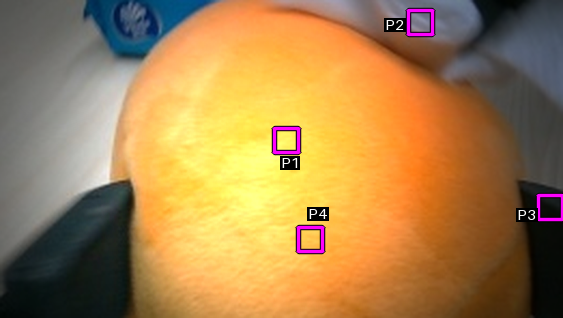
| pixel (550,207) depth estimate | 0.078 meters |
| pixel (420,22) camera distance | 0.096 meters |
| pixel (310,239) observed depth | 0.072 meters |
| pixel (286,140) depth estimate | 0.077 meters |
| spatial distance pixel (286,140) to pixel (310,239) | 0.017 meters |
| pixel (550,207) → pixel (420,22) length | 0.044 meters |
